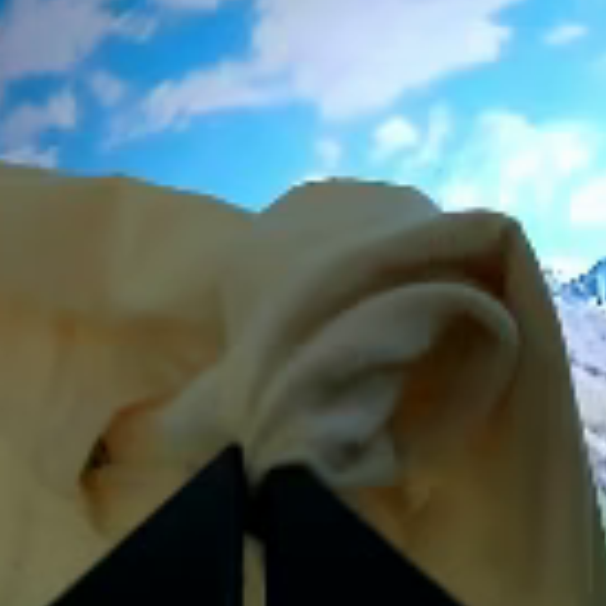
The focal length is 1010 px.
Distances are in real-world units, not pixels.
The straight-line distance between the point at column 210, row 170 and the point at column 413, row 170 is 3.7 inches.
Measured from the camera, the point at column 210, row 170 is 17.5 inches away.
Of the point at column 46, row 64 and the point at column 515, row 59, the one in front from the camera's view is the point at column 515, row 59.
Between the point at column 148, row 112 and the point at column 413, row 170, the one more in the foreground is the point at column 413, row 170.
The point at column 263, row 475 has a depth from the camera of 5.9 inches.
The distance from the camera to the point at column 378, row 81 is 16.5 inches.
